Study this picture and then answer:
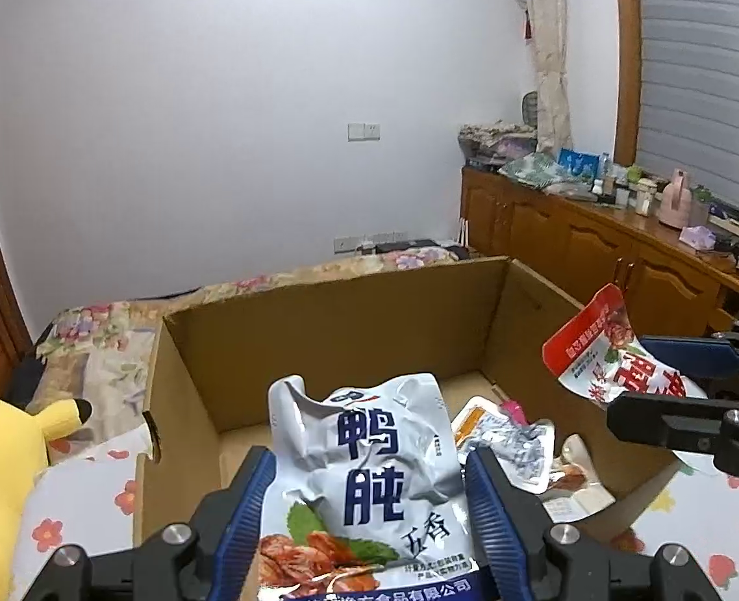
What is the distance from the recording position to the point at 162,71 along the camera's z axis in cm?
142.4

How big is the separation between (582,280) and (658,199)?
1.747 ft

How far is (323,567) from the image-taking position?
0.08 meters

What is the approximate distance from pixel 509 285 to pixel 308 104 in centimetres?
174.1

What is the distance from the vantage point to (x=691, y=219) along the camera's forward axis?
1.18 m

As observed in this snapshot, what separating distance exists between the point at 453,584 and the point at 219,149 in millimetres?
1945

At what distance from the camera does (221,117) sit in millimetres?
1638

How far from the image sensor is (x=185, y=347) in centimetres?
28.3

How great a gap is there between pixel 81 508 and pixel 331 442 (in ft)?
0.97

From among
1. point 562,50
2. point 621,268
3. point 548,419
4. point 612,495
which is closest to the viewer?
point 612,495

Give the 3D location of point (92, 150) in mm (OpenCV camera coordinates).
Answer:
(-1282, -751, 1444)

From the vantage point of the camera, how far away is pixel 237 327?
0.963ft

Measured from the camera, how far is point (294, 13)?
4.975ft

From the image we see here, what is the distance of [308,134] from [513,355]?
5.804 feet

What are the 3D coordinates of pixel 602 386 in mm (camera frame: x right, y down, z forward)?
(93, 32, 137)

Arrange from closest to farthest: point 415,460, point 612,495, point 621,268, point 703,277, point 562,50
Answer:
1. point 415,460
2. point 612,495
3. point 703,277
4. point 621,268
5. point 562,50

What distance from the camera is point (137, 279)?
179.8 centimetres

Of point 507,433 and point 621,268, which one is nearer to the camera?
point 507,433

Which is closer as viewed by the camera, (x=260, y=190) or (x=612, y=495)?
(x=612, y=495)

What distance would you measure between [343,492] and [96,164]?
2016 millimetres

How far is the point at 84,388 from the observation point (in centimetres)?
74.8

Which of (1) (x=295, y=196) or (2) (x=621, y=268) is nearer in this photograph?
(2) (x=621, y=268)

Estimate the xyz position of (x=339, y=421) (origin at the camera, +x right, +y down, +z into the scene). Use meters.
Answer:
(-0.009, 0.035, 0.111)
